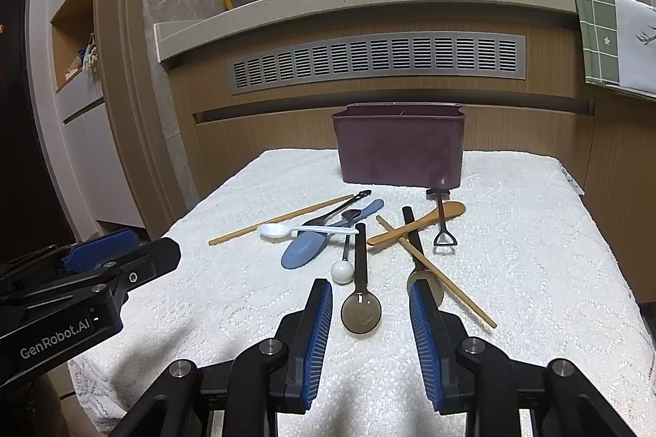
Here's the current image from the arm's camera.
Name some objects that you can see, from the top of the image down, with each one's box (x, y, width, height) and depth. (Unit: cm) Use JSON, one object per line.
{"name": "purple plastic bin", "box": [332, 102, 134, 87], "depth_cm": 41.1}
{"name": "blue spatula", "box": [281, 199, 103, 70], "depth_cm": 31.7}
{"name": "wooden spatula", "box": [367, 201, 100, 45], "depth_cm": 36.8}
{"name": "white plastic spoon", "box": [258, 223, 100, 16], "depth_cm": 35.7}
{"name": "white ball", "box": [331, 260, 23, 24], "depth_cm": 28.1}

